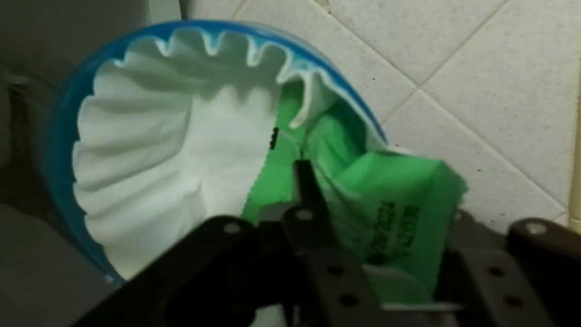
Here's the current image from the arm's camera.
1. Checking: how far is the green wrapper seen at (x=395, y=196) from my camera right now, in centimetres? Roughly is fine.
13 centimetres
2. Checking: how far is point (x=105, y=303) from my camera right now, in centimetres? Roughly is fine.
9 centimetres
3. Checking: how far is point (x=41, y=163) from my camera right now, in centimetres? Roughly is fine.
32 centimetres
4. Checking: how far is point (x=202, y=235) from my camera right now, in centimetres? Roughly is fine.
12 centimetres
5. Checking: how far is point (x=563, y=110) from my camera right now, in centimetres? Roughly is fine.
27 centimetres
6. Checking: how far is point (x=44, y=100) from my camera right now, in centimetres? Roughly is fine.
30 centimetres
